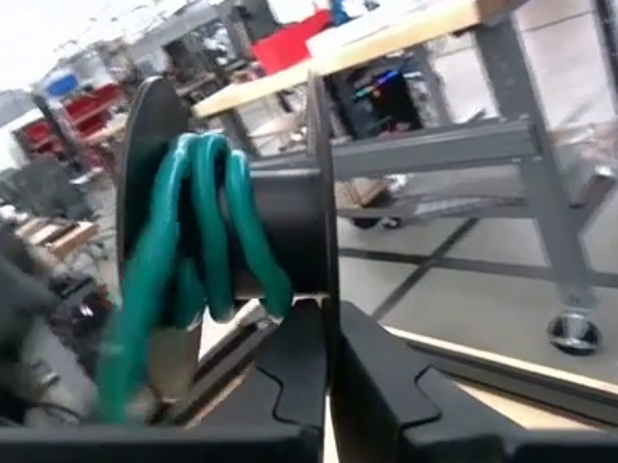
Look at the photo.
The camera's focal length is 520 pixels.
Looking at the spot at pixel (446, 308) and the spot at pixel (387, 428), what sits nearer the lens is the spot at pixel (387, 428).
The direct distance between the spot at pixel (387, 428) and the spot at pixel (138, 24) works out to 16.5 ft.
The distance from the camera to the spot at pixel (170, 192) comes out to 0.3 ft.
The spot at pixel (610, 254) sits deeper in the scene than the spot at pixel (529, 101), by 2.0 ft.
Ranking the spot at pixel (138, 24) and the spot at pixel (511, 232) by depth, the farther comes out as the spot at pixel (138, 24).
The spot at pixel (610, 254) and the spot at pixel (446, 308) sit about 1.9 ft from each other.
